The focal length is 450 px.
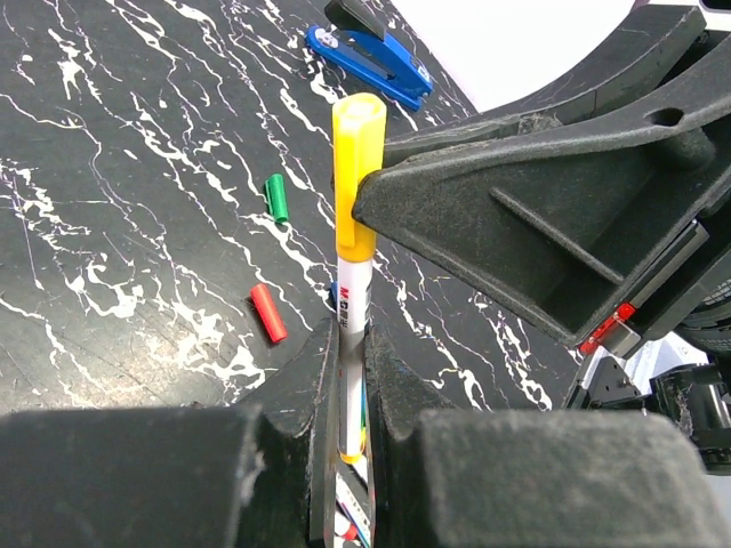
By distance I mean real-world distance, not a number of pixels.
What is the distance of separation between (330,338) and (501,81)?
606 millimetres

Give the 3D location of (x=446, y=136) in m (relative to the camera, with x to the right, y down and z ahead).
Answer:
(0.024, -0.038, 0.121)

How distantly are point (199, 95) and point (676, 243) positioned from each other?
0.369 metres

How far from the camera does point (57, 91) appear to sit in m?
0.314

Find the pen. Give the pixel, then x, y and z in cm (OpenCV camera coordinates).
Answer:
(351,295), at (-0.2, 0.5, 12.7)

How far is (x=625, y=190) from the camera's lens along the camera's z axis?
5.06 inches

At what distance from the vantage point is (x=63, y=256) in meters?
0.274

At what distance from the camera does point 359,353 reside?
5.69 inches

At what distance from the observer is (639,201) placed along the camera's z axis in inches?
5.07

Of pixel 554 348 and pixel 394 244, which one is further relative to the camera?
pixel 554 348

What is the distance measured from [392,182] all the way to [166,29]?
0.386 metres

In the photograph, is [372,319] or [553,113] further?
[372,319]

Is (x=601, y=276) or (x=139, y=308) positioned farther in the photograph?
(x=139, y=308)

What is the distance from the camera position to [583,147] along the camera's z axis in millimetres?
111

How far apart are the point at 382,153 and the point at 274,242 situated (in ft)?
0.825

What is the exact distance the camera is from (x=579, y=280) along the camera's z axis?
133mm

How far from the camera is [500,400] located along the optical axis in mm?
417

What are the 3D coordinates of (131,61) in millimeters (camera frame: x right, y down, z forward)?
(-182, -174, 357)
